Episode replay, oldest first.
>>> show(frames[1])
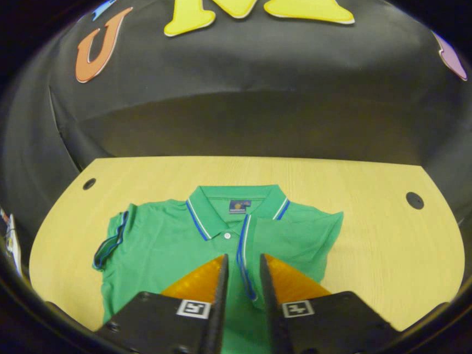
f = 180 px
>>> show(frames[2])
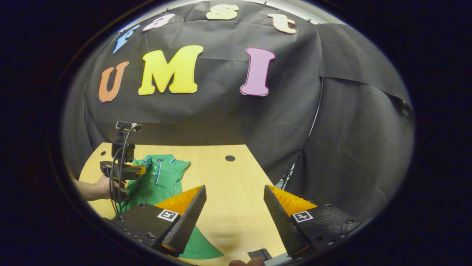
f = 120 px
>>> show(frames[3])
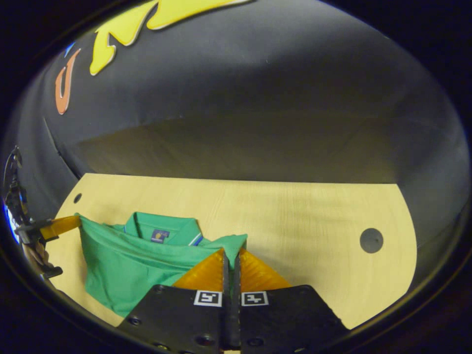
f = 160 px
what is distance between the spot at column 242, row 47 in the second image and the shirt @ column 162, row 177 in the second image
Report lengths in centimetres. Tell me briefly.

They're about 79.9 centimeters apart.

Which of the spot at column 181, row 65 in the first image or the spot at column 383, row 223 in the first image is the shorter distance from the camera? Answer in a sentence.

The spot at column 383, row 223 in the first image is closer to the camera.

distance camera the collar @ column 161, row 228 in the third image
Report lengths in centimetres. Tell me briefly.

I'd estimate 25.0 centimeters.

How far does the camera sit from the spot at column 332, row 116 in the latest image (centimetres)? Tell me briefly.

That's 15.0 centimeters.

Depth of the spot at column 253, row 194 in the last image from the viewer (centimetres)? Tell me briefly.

I'd estimate 29.2 centimeters.

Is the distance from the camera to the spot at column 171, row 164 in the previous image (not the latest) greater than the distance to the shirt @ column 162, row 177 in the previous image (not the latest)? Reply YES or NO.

YES

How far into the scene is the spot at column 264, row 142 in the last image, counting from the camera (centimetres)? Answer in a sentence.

The camera is 21.6 centimeters from the spot at column 264, row 142 in the last image.

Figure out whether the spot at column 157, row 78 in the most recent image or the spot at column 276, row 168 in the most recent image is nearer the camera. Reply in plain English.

Should be the spot at column 157, row 78 in the most recent image.

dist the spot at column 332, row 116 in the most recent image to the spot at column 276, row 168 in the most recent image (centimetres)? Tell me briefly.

Around 14.2 centimeters.

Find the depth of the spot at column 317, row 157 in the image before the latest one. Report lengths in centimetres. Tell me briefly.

That's 59.6 centimeters.

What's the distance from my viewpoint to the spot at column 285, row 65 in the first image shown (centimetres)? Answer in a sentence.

The camera is 21.3 centimeters from the spot at column 285, row 65 in the first image shown.

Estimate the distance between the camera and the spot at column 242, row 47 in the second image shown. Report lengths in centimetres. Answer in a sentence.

The camera is 45.2 centimeters from the spot at column 242, row 47 in the second image shown.

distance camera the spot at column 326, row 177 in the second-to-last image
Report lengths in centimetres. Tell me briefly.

49.8 centimeters.

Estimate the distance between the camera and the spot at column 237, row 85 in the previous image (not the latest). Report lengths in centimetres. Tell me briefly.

I'd estimate 53.4 centimeters.

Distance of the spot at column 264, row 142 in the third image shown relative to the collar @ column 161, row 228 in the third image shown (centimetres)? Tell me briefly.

My estimate is 23.9 centimeters.

